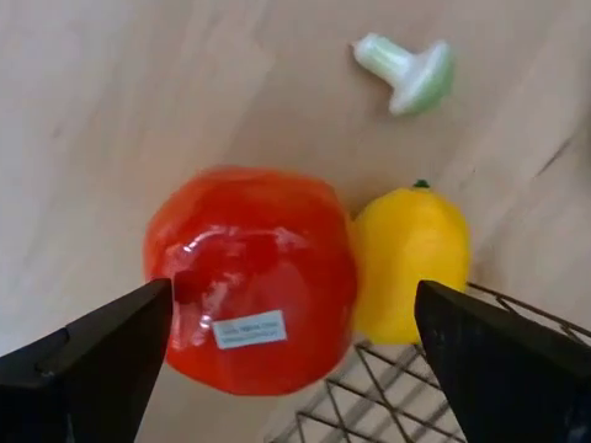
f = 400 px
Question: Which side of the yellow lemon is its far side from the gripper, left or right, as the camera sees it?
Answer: Right.

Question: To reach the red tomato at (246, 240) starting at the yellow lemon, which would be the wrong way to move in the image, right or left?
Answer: Right.

